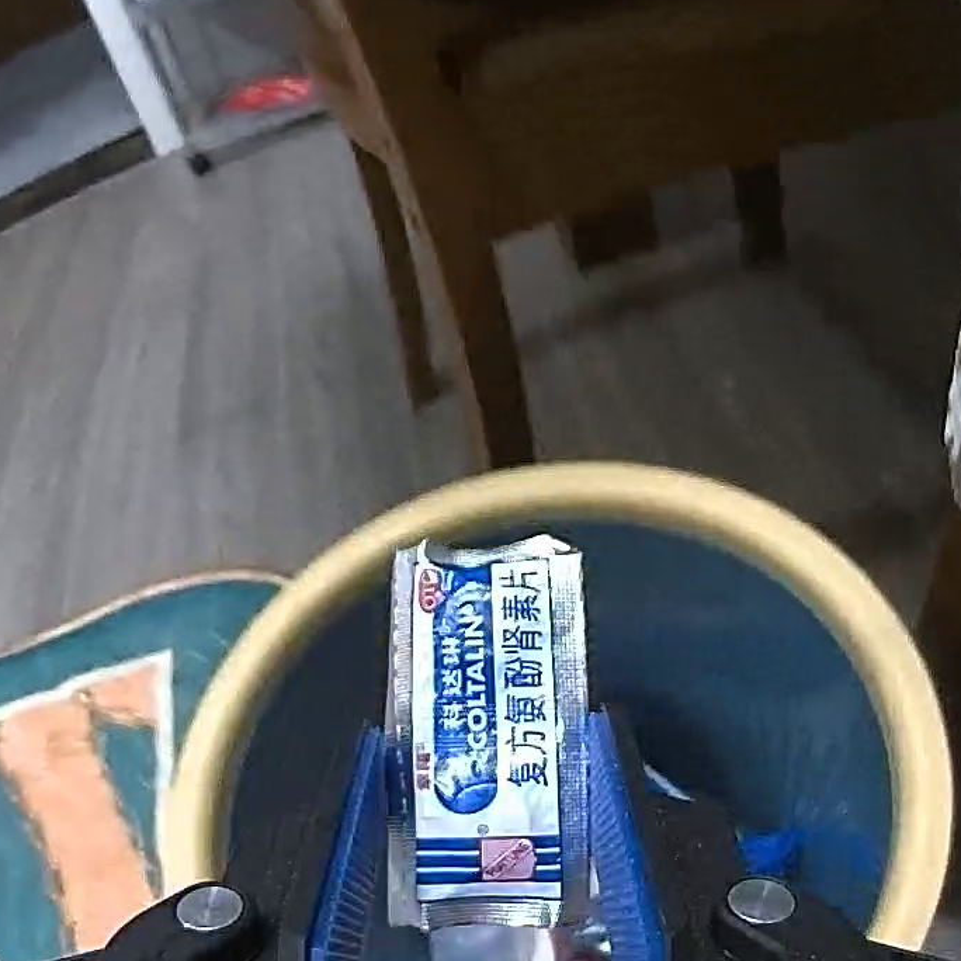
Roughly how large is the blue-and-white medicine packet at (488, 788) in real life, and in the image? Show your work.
Physical size ≈ 5.5 cm
Endpoints: (483, 549), (491, 922)
Apparent size = √((491 − 483)² + (922 − 549)²) = 373 px
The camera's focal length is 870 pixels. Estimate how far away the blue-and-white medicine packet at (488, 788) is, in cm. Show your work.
Distance from the camera = focal length × physical size ÷ apparent size = 870 × 5.5 ÷ 373 = 12.8 cm
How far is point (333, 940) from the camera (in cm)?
8.0
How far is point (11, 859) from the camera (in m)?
0.321
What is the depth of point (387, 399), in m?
0.823
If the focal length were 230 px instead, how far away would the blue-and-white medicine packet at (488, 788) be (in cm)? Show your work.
Distance from the camera = focal length × physical size ÷ apparent size = 230 × 5.5 ÷ 373 = 3.4 cm
